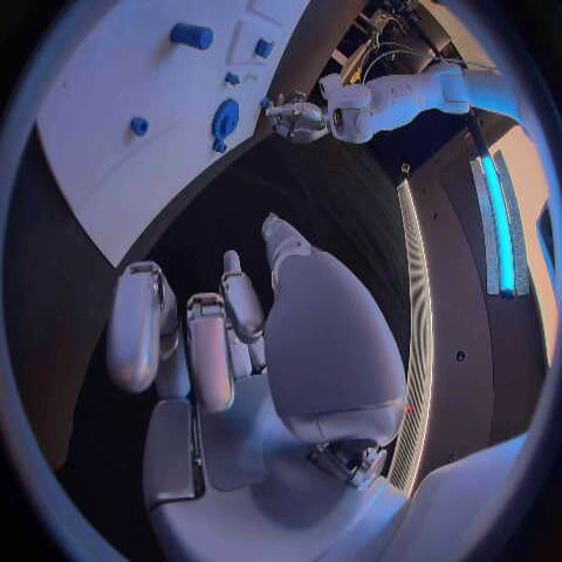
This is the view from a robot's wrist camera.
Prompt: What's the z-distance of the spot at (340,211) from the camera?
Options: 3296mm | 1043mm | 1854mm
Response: 1043mm

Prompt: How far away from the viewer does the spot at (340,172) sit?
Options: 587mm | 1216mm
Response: 1216mm

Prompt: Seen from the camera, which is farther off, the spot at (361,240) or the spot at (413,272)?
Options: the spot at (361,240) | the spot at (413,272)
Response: the spot at (413,272)

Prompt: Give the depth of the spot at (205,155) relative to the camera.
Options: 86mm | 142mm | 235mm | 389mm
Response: 235mm

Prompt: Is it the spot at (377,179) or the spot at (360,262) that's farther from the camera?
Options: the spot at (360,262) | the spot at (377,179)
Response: the spot at (377,179)

